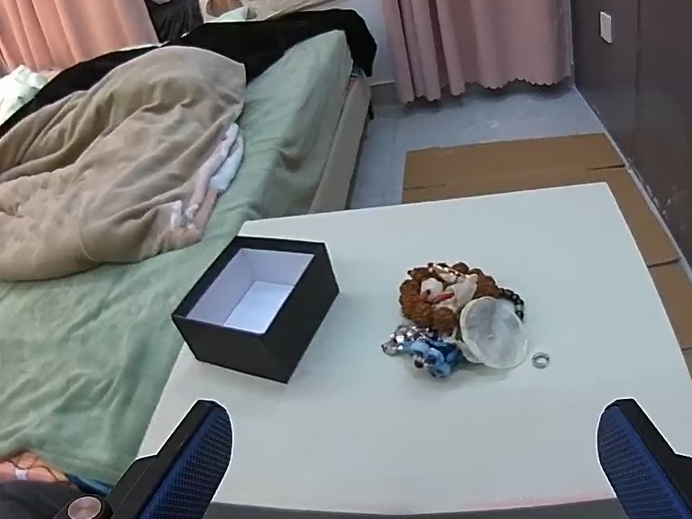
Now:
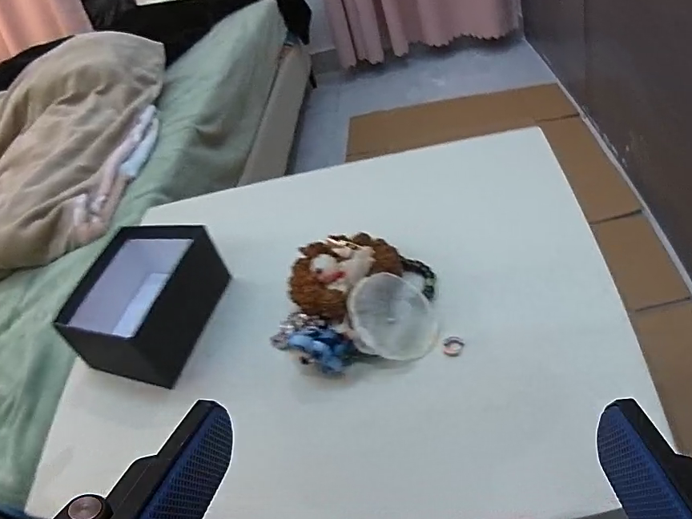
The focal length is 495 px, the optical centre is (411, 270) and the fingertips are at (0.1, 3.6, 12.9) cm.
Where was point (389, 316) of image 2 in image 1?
[490, 333]
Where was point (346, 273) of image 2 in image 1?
[454, 295]
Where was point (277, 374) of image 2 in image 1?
[387, 375]
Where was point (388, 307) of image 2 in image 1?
[489, 325]
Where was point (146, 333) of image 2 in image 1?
[273, 332]
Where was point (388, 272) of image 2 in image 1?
[490, 296]
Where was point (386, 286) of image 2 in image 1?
[489, 307]
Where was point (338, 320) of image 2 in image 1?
[447, 333]
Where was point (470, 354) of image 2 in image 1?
[554, 367]
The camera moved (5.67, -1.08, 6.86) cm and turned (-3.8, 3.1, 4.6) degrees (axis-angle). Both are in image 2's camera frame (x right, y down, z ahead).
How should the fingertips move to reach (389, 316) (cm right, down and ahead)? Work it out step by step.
In image 1: (490, 333)
Lens distortion: small
With the camera's turn undone = (490, 333) rotated by (3.8, -3.1, -4.6) degrees = (466, 294)
Shift in x = 466 - 389 = 77 px
Pixels from centre = 466 - 411 = 55 px
Depth = (focal length * move right - pixels from centre * move ahead) / shift = (495 * 5.67 - 55 * 6.86) / 77 = (2806.65 - 377.3) / 77 = 2429.35 / 77 = 31.5 cm
Right of the camera = (x - centre x) * depth / focal length = (389 - 411) * 31.5 / 495 = -1.4 cm
Down from the camera = (y - centre y) * depth / focal length = (316 - 270) * 31.5 / 495 = 2.9 cm
From the fingertips = (right, down, depth) - fingertips = (-1.4, 2.9, 31.5) - (0.1, 3.6, 12.9) = (-1.5, -0.7, 18.6) cm
If I closed now, would that point be between the fingertips? no
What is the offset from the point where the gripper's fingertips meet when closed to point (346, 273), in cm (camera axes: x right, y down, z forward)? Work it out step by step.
In image 1: (454, 295)
Lens distortion: small
With the camera's turn undone = (454, 295) rotated by (3.8, -3.1, -4.6) degrees = (428, 260)
Shift in x = 428 - 346 = 82 px
Pixels from centre = 428 - 411 = 17 px
Depth = (focal length * move right - pixels from centre * move ahead) / shift = (495 * 5.67 - 17 * 6.86) / 82 = (2806.65 - 116.62) / 82 = 2690.03 / 82 = 32.8 cm
Right of the camera = (x - centre x) * depth / focal length = (346 - 411) * 32.8 / 495 = -4.3 cm
Down from the camera = (y - centre y) * depth / focal length = (273 - 270) * 32.8 / 495 = 0.2 cm
From the fingertips = (right, down, depth) - fingertips = (-4.3, 0.2, 32.8) - (0.1, 3.6, 12.9) = (-4.4, -3.4, 19.9) cm
If I closed now, would that point be between the fingertips? no
